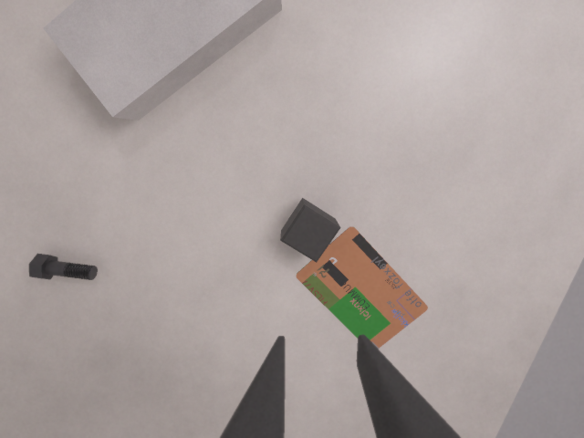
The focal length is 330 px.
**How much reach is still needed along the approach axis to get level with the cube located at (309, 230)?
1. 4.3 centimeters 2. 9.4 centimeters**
2

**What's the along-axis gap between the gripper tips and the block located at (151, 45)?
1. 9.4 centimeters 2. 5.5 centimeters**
1

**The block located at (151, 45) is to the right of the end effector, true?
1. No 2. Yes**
1

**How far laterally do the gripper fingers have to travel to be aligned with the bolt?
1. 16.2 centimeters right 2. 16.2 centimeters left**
2

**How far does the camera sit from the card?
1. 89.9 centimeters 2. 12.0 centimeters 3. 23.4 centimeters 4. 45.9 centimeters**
3

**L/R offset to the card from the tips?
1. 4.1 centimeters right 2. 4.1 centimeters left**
1

